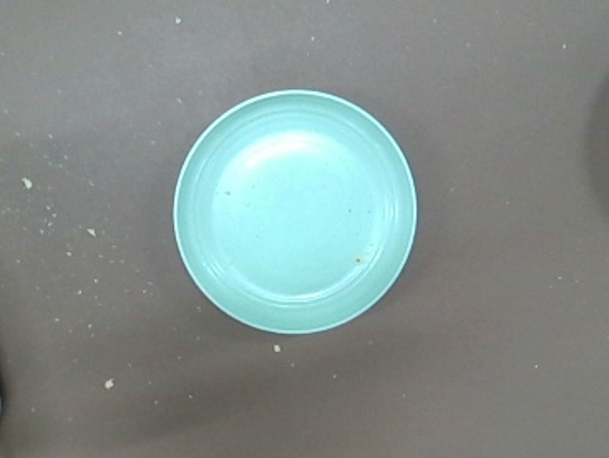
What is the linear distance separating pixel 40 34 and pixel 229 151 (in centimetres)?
17.7

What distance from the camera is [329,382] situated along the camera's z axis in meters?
0.569

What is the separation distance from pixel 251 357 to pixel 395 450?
0.161 meters

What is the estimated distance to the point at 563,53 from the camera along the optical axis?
0.561 meters

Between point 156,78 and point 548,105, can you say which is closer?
point 156,78

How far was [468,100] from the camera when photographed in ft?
1.825

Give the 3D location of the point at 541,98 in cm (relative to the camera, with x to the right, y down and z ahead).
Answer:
(20.0, -10.9, 56.3)

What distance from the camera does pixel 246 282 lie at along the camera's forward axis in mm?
546

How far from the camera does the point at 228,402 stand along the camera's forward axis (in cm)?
56.2

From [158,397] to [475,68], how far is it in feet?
1.282

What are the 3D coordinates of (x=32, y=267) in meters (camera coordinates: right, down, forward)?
(-0.231, 0.033, 0.533)

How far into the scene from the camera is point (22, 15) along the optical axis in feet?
1.683

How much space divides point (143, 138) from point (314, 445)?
309 mm

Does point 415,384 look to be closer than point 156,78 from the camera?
No

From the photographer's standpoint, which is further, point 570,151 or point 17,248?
point 570,151

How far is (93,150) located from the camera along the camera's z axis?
52.9 cm

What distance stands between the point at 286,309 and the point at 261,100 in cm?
17.4

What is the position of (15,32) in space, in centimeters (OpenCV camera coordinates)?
(-23.0, -15.6, 51.4)

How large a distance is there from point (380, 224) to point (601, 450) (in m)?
0.308

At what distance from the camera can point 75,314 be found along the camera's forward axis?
0.540 metres

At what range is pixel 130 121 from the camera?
53.0 cm
